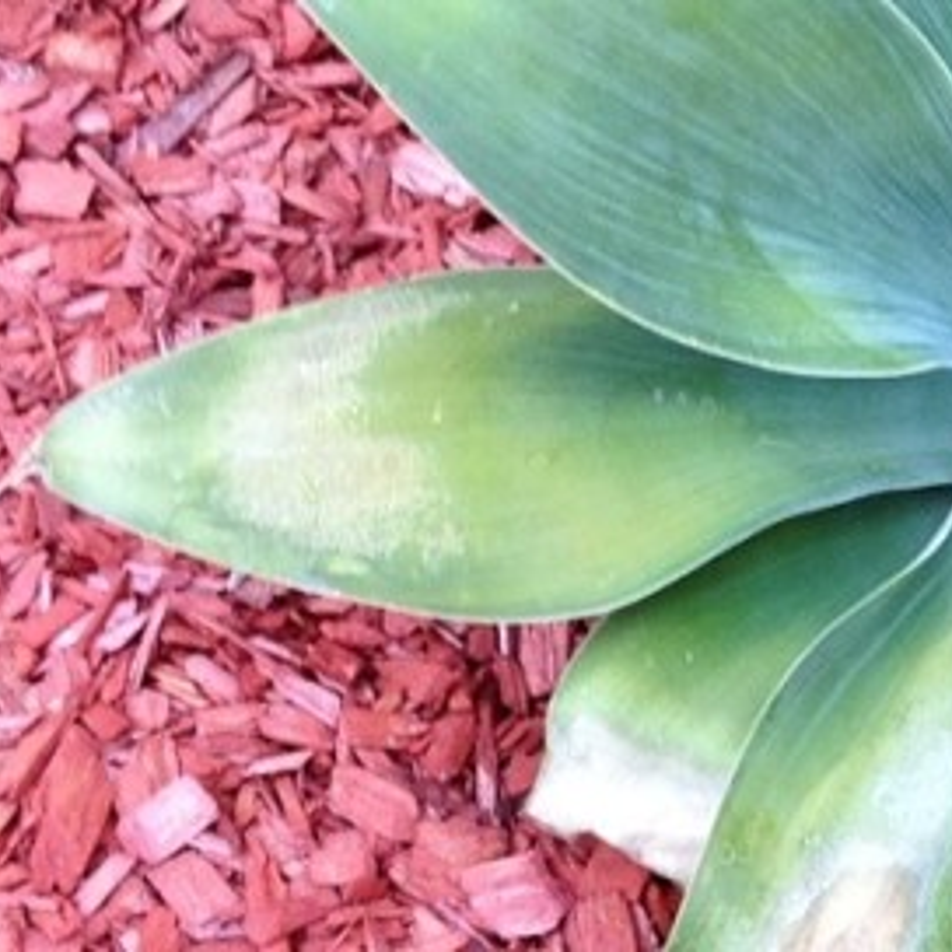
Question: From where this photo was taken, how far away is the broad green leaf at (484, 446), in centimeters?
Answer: 99.9

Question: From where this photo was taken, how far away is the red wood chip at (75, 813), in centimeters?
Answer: 109.6

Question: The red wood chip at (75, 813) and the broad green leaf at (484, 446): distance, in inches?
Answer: 8.0

